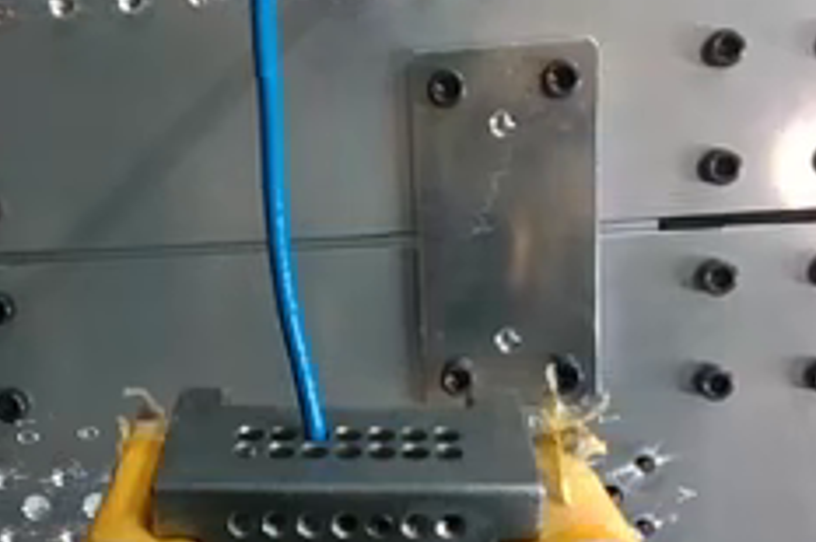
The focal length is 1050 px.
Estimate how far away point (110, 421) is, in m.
0.33
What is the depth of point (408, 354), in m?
0.32
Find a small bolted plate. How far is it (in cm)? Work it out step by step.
Pixel: (506, 211)
Edges: (415, 222), (597, 222)
Size in the image = 597 − 415 = 182 px
Real size ≈ 5.1 cm
Depth = focal length × real size ÷ size in the image = 1050 × 5.1 ÷ 182 = 29.4 cm
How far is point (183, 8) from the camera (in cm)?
30.0
